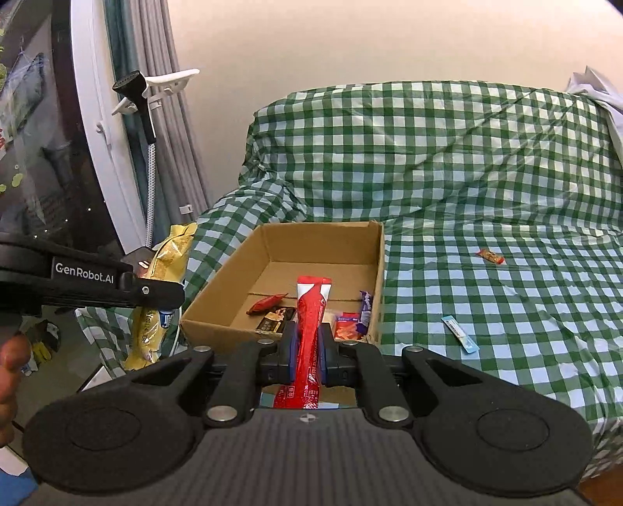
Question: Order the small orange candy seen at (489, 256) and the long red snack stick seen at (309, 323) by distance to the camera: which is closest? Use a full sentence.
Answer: Looking at the small orange candy seen at (489, 256) and the long red snack stick seen at (309, 323), what sits nearer the lens is the long red snack stick.

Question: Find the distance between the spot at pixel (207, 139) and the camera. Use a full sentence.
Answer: Along the camera's viewing axis, the spot at pixel (207, 139) is 111.5 cm out.

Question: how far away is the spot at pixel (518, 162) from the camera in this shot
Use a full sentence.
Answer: The distance between the lens and the spot at pixel (518, 162) is 63.7 cm.

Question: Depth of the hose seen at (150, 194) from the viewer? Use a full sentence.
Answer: The hose seen at (150, 194) lies at roughly 83.6 cm from the camera.

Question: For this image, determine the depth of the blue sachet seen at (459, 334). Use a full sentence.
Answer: Relative to the camera, the blue sachet seen at (459, 334) sits at a depth of 43.9 cm.

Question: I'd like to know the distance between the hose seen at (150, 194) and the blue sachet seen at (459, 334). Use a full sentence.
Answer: distance from the hose seen at (150, 194) to the blue sachet seen at (459, 334) is roughly 93.5 cm

